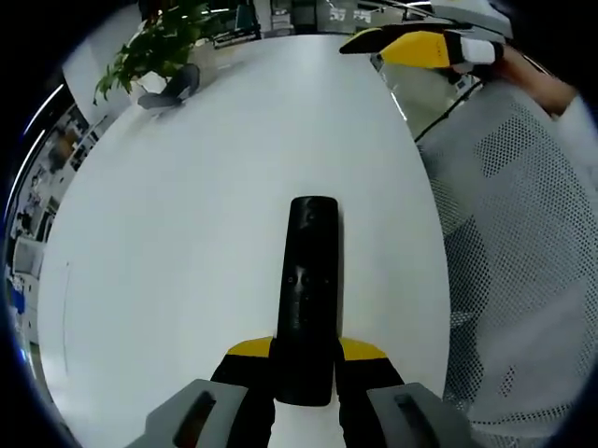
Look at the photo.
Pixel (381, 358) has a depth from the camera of 77 mm.
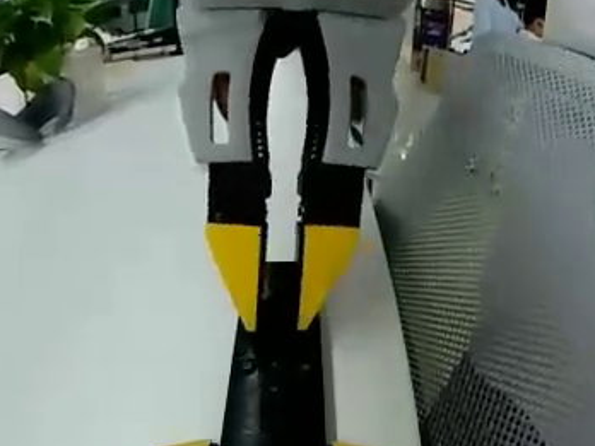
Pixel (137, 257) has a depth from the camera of 211 mm.
